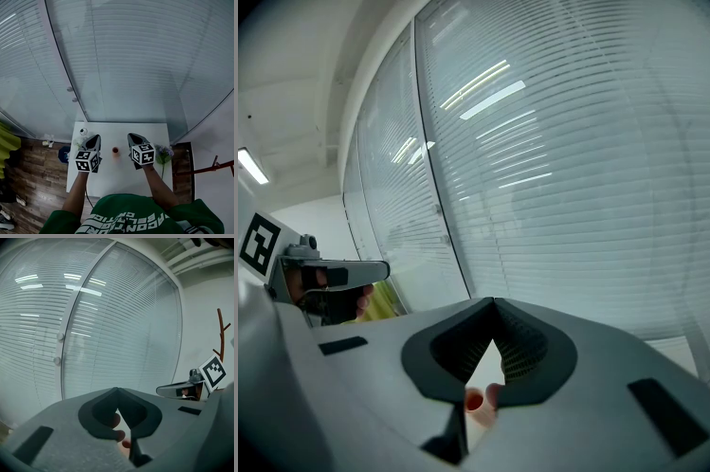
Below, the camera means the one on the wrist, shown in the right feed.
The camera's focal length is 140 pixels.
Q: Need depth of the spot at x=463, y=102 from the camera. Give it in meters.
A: Maybe 0.314 meters.
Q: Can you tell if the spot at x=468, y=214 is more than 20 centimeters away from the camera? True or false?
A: True
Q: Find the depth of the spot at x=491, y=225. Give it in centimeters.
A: 38.3 centimeters, roughly.
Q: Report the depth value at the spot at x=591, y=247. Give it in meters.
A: That's 0.233 meters.
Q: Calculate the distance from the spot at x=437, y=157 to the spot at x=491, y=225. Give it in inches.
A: 11.4 inches or so.
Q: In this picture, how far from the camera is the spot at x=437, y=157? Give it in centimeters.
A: I'd estimate 43.5 centimeters.
